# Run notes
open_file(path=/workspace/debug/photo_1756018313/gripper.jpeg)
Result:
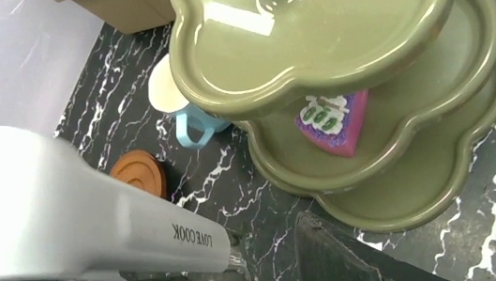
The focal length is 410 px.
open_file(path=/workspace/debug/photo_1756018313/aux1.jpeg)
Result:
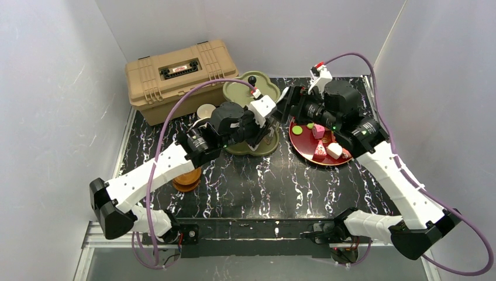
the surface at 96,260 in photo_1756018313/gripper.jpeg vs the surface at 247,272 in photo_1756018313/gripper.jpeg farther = The surface at 247,272 in photo_1756018313/gripper.jpeg.
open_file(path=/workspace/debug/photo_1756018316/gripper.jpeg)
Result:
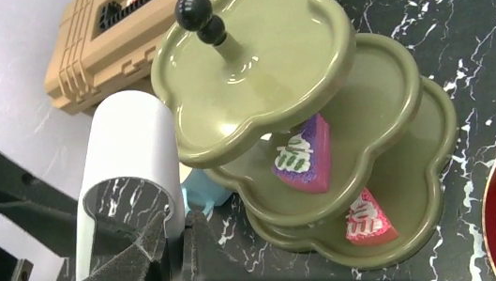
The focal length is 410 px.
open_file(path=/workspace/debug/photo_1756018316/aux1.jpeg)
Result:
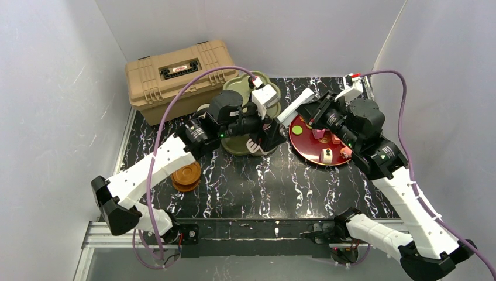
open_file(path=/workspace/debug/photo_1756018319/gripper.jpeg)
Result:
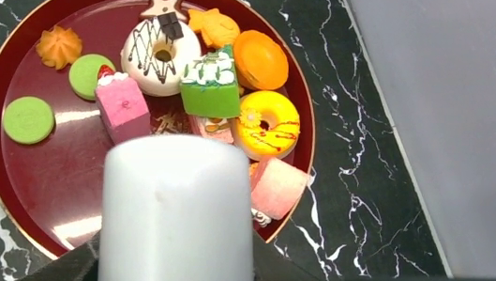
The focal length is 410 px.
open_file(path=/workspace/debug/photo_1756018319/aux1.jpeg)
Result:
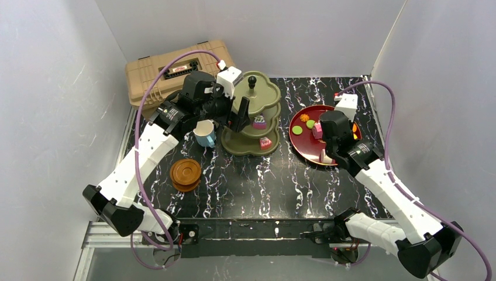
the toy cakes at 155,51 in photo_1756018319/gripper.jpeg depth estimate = 35 cm.
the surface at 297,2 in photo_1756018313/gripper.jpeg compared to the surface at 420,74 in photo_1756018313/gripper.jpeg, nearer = The surface at 297,2 in photo_1756018313/gripper.jpeg.
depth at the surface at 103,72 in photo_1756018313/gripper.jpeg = 74 cm.
